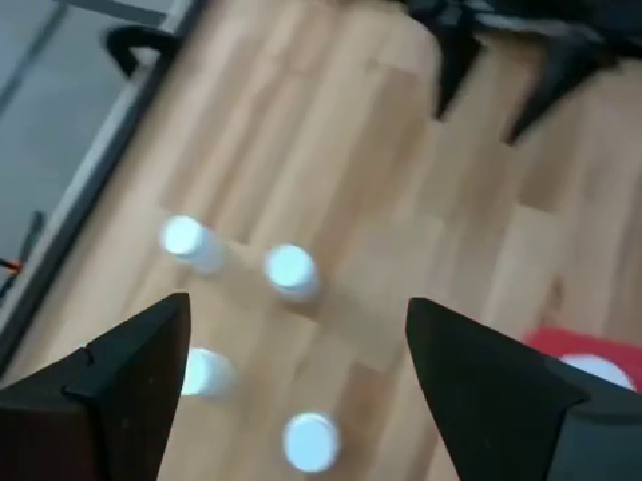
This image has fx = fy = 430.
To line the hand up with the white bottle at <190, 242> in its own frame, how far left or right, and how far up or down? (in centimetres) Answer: left by 7.7 centimetres and down by 7.1 centimetres
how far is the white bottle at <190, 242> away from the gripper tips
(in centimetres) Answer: 27.8 centimetres
